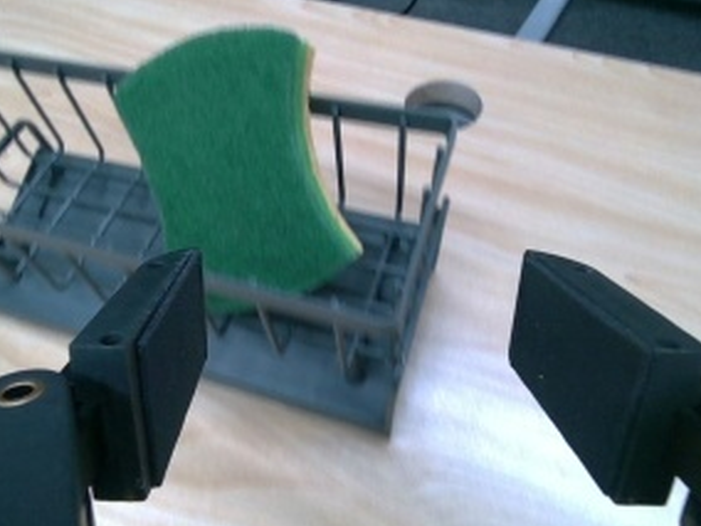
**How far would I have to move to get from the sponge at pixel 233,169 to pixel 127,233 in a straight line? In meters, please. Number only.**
0.099

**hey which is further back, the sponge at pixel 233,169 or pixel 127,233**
pixel 127,233

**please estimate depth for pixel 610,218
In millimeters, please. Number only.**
301

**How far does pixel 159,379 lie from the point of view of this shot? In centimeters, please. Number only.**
7.5

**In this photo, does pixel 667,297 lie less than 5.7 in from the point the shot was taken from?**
no

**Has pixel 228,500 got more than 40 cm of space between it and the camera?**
no

